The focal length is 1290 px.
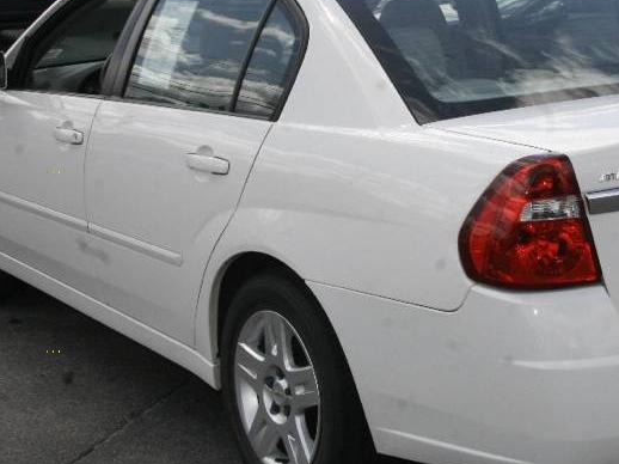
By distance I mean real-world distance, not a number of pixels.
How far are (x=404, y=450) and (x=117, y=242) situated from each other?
1489 millimetres

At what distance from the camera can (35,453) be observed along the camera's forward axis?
14.0ft

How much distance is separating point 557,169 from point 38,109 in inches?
99.2

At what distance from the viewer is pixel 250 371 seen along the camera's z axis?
148 inches

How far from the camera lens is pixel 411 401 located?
3130mm

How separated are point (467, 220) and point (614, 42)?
1.20 meters

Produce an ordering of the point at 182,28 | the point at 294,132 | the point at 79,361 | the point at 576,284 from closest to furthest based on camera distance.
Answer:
1. the point at 576,284
2. the point at 294,132
3. the point at 182,28
4. the point at 79,361

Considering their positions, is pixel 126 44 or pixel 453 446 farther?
pixel 126 44

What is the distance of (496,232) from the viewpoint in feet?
9.57

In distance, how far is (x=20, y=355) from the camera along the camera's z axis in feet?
17.1

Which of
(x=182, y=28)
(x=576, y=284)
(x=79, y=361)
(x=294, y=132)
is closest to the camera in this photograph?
(x=576, y=284)

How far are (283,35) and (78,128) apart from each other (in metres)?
1.06

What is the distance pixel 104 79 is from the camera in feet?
14.9

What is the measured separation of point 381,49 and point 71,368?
2.13 metres

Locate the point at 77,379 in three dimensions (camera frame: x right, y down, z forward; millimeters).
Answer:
(-865, 551, 4937)

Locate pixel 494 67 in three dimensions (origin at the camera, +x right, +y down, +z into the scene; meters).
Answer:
(0.52, -0.46, 3.61)

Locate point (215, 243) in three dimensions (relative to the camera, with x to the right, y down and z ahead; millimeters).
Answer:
(-268, 32, 3750)

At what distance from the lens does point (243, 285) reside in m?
3.74

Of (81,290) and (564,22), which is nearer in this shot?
(564,22)

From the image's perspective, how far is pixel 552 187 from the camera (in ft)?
9.58

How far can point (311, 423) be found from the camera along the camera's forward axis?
3.62 metres

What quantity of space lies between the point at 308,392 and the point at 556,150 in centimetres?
102
